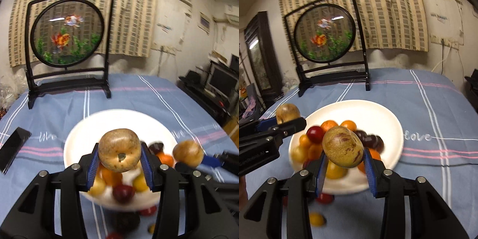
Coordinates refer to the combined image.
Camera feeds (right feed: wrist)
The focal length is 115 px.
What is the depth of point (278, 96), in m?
1.410
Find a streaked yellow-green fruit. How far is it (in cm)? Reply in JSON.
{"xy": [342, 146], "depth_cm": 9.4}
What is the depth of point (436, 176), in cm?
14.4
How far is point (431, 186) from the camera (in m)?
0.054
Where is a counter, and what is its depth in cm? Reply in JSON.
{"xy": [432, 116], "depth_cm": 25.2}
